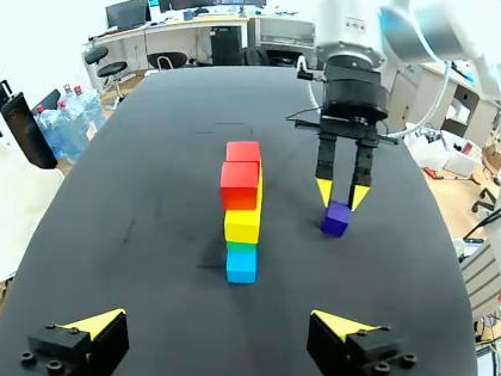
<question>I need the actual distance from the purple cube at (339, 214) to the blue cube at (241, 262), not the on-screen one. Use a full sentence.</question>
<answer>The distance separating the purple cube at (339, 214) and the blue cube at (241, 262) is roughly 13.7 centimetres.</answer>
<question>I need the actual distance from the red cube at (237, 174) to the yellow cube at (241, 222), not the on-screen one. Use a full sentence.</question>
<answer>The distance separating the red cube at (237, 174) and the yellow cube at (241, 222) is roughly 4.1 centimetres.</answer>
<question>Estimate the red cube at (237, 174)'s real width, not how big it looks in the image. Use a full sentence.</question>
<answer>A grasp on the red cube at (237, 174) requires a jaw opening of about 2.9 centimetres.</answer>
<question>Guess how far the blue cube at (241, 262) is from the lens. Use a full sentence.</question>
<answer>The z-distance from the camera to the blue cube at (241, 262) is 25.4 centimetres.</answer>
